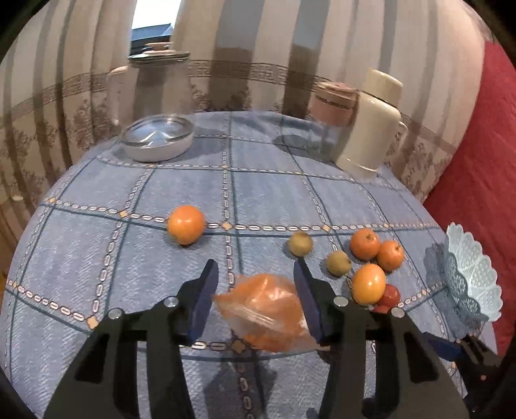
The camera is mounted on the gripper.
**Width across the orange fruit at [187, 223], please.**
36 mm

**Estimate how far from the lens the orange fruit at [187, 223] is.**
183 mm

